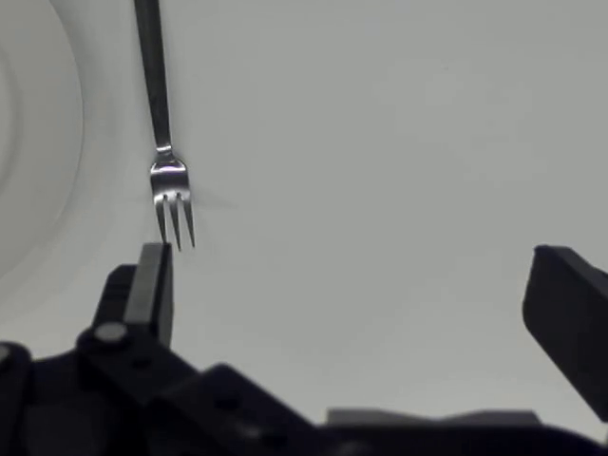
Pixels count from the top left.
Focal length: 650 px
How far does the fork near (153, 55) lie from the point of view of this shot? (in m) Leave out the unit.
Answer: 0.390
What's the range from the camera to point (460, 28)? (in m) Leave out the unit.
Answer: 0.431
camera distance: point (63, 235) less than point (479, 270)?
Answer: yes
Of point (579, 176) and point (41, 410), which one is farther from the camera?
Answer: point (579, 176)
From this vantage point, how far off is point (84, 164)? (in m) Leave out the unit.
Answer: 0.403
Estimate the true distance between the fork near (153, 55) and point (251, 48). (in m) Leave out the unit.
Answer: 0.062
what depth is point (251, 48) at
(in m) Leave out the unit.
Answer: 0.406
